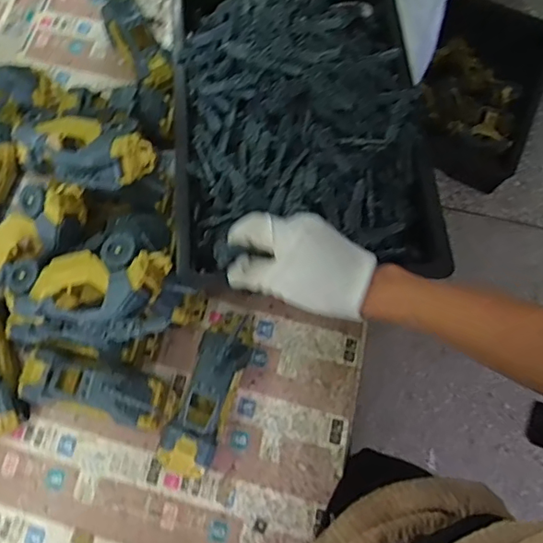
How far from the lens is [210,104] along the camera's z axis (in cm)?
63.7

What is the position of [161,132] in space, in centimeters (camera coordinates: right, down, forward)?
(-14.6, -18.5, 67.7)

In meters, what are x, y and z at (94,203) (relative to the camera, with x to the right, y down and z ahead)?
(-0.229, -0.088, 0.657)

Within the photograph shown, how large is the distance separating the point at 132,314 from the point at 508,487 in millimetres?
1107

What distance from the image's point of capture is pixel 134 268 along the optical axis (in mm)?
512

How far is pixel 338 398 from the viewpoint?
652mm

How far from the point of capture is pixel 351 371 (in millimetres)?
667

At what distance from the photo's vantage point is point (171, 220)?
633 millimetres

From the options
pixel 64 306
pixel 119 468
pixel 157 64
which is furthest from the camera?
pixel 157 64

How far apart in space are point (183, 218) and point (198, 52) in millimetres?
229

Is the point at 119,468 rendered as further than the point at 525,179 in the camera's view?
No

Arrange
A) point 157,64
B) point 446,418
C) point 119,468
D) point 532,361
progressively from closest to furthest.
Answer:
point 532,361
point 119,468
point 157,64
point 446,418

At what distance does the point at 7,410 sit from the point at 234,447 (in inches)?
10.06

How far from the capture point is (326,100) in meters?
0.61

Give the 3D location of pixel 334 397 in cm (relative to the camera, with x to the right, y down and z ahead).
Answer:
(7.1, 14.6, 65.2)

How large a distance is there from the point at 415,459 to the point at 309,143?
95.6 centimetres

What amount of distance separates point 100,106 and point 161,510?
0.50 m

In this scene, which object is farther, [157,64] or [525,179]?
[525,179]

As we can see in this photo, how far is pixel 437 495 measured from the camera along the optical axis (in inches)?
18.35

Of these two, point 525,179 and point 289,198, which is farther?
point 525,179

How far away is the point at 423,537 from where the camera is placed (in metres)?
0.44

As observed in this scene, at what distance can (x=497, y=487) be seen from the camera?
1310 mm

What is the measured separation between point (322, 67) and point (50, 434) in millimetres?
535
